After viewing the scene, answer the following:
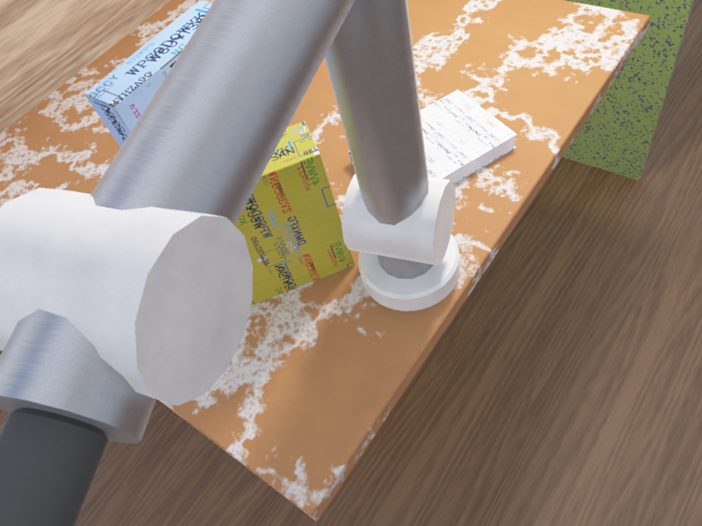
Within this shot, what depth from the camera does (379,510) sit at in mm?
1198

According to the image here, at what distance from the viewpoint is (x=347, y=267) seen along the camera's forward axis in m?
0.767

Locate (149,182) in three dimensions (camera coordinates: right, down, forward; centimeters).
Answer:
(-10.0, -4.0, 28.8)

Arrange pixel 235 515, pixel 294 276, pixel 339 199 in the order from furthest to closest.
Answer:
pixel 235 515 > pixel 339 199 > pixel 294 276

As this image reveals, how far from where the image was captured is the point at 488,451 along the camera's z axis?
1.226 meters

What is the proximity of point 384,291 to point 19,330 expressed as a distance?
0.469 m

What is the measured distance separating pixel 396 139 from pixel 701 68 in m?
1.677

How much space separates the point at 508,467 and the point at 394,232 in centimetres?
78.8

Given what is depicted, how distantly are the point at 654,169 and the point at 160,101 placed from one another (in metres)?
1.575

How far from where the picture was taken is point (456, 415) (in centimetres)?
128.3

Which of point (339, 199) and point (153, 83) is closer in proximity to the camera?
point (153, 83)

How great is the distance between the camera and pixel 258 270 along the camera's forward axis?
71.4 cm

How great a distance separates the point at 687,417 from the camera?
119.0 cm

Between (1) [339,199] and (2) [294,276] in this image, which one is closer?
(2) [294,276]

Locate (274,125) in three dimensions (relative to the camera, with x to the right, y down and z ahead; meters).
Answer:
(-0.043, -0.078, 0.329)

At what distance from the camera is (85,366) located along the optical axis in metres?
0.253

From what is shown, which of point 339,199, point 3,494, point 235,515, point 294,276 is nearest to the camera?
point 3,494

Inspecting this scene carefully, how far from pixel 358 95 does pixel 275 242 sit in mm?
252

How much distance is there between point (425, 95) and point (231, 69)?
2.225 ft

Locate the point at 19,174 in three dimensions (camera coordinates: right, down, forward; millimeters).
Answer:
(-584, -157, 1025)

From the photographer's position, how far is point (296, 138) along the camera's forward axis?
630 mm

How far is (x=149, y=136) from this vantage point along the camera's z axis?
0.982 feet

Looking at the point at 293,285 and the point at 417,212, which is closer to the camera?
the point at 417,212
